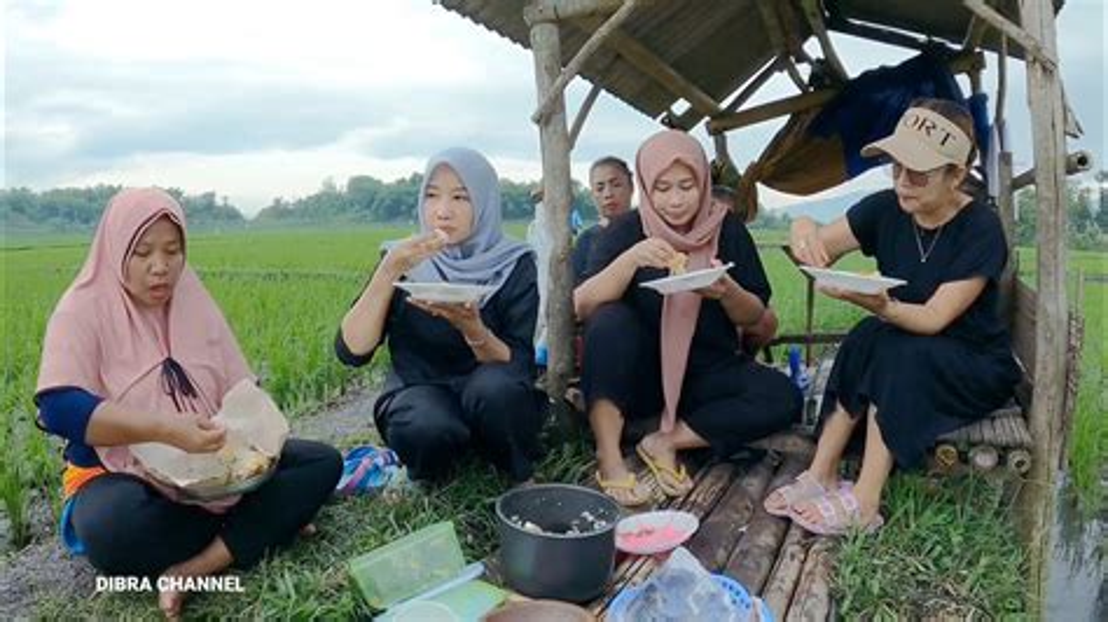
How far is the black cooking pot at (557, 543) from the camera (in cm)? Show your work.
Edge pixels: (495, 515), (621, 516)
True size ~ 31.2 cm
Size in pixels = sqrt((621 - 495)**2 + (516 - 515)**2) = 126 px
Focal length ~ 860 px
Distance from the camera = focal length * true size / size in pixels = 860 * 31.2 / 126 = 213.0 cm
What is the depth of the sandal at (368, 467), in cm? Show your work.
Edge pixels: (343, 468), (401, 468)
True size ~ 20.5 cm
Size in pixels = 401 - 343 = 58 px
Distance from the camera = focal length * true size / size in pixels = 860 * 20.5 / 58 = 304.0 cm
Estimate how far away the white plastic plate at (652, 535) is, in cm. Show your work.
Edge pixels: (615, 527), (698, 527)
True size ~ 23.7 cm
Size in pixels = 698 - 615 = 83 px
Distance from the camera = focal length * true size / size in pixels = 860 * 23.7 / 83 = 245.6 cm
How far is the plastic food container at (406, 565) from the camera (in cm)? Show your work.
Edge pixels: (357, 588), (459, 542)
True size ~ 28.3 cm
Size in pixels = sqrt((459 - 357)**2 + (588 - 542)**2) = 112 px
Distance from the camera = focal length * true size / size in pixels = 860 * 28.3 / 112 = 217.3 cm
